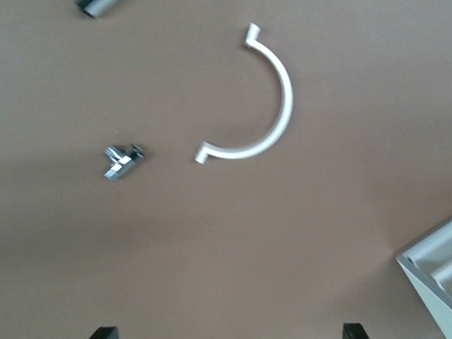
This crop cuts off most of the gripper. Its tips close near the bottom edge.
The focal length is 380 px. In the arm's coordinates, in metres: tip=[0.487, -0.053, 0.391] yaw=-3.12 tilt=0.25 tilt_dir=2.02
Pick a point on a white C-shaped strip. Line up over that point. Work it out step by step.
White C-shaped strip: pixel (207, 149)
Going straight down, the gripper lands at: (220, 151)
Gap right in the image ≈ -0.017 m
Gap up in the image ≈ 0.004 m
Image right, in the arm's axes = (cos(yaw), sin(yaw)) = (cos(-3.12), sin(-3.12)) = (-1.000, -0.022)
Image up, in the arm's axes = (-sin(yaw), cos(yaw)) = (0.022, -1.000)
Move = gap right · image right + gap up · image up = -0.017 · (-1.000, -0.022) + 0.004 · (0.022, -1.000) = (0.017, -0.004) m
New position = tip + move = (0.487, -0.053) + (0.017, -0.004) = (0.504, -0.057) m
Length of the move = √(0.017² + (-0.004)²) = 0.017 m
Lined up already (within 0.02 m)? 0.017 < 0.02, so yes
